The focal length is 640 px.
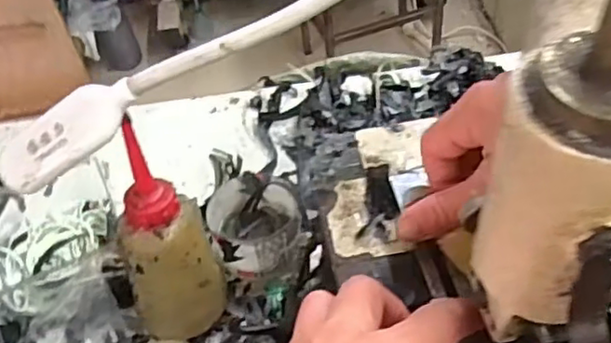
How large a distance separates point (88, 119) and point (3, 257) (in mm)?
260

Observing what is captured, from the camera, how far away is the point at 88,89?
28.7 cm

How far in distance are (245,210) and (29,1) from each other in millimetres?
1264

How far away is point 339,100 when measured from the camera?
0.576 metres

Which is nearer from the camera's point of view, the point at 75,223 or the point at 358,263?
the point at 358,263

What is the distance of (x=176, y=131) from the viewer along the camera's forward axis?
1.946ft

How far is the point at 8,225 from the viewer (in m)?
0.536

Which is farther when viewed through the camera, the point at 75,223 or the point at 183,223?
the point at 75,223

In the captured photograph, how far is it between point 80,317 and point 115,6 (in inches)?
52.90

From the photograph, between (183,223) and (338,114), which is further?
(338,114)

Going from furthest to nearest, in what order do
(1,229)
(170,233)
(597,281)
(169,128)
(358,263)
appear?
(169,128) > (1,229) > (170,233) > (358,263) > (597,281)

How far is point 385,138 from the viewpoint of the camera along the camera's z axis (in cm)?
38.6

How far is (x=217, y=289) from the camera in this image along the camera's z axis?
0.457 metres

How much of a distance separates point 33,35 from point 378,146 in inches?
57.36

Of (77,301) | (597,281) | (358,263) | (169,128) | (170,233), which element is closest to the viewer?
(597,281)

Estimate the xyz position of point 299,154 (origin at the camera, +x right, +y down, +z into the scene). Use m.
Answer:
(-0.005, -0.015, 0.560)

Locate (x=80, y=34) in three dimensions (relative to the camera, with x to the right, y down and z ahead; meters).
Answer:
(-0.572, -0.349, 1.630)

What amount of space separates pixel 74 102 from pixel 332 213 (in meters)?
0.147

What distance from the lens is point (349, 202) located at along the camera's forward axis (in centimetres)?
36.1

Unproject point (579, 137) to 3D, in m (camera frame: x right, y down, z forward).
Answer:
(0.071, -0.009, 0.163)

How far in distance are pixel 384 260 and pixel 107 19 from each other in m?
1.492

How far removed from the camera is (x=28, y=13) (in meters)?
1.550

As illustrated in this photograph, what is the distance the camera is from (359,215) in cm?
35.4
